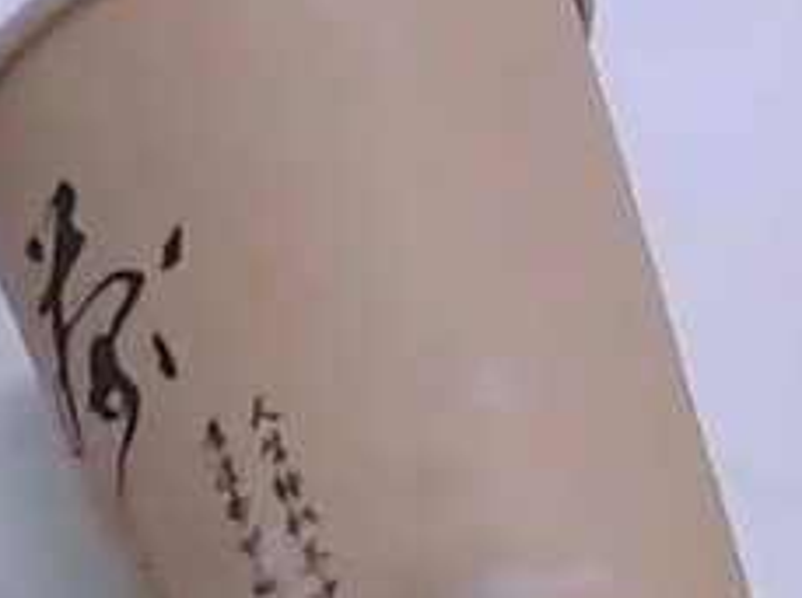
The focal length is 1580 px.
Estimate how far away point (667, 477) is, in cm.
14.9
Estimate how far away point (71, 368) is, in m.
0.157
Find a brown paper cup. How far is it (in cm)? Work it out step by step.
Position in the image: (285, 176)
Edges: (90, 472), (651, 273)
Span in the image = sqrt((651 - 90)**2 + (472 - 273)**2) = 595 px
Physical span ~ 5.9 cm
Depth = focal length * physical span / span in the image = 1580 * 5.9 / 595 = 15.7 cm
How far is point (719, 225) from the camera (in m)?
0.210
